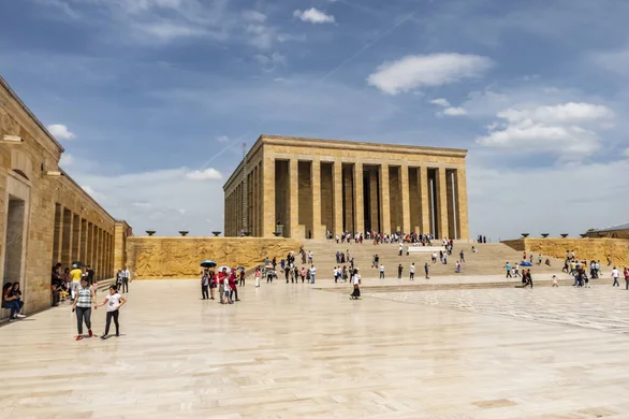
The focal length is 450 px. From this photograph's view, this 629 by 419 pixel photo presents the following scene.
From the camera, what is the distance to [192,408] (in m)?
4.38

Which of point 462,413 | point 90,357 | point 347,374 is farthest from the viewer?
point 90,357

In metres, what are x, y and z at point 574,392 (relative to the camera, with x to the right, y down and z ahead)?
(2.78, 1.96, 4.83)

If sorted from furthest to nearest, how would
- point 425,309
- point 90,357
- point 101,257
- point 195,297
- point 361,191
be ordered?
point 361,191 → point 101,257 → point 195,297 → point 425,309 → point 90,357

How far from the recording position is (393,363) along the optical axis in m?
6.25

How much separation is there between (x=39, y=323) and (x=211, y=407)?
854 centimetres

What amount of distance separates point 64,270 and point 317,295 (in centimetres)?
1039

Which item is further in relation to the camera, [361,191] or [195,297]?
[361,191]

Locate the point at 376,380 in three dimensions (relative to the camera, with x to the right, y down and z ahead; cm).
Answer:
(73, 203, 537)

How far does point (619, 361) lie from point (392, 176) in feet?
143

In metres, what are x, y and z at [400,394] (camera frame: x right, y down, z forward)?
(0.92, 1.97, 4.81)

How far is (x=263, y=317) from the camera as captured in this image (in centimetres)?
1152

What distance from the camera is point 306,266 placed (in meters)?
30.7

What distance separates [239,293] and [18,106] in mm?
11278

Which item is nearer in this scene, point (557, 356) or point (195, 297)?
point (557, 356)

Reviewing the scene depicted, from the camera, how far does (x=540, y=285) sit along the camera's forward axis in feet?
80.0

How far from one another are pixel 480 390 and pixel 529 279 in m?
19.2

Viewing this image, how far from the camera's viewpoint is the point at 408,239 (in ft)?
137

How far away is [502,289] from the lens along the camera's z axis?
22.0 m

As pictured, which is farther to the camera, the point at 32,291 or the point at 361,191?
the point at 361,191

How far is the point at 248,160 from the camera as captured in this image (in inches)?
1952

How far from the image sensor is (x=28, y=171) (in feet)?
41.3

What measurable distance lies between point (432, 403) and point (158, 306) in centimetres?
1195
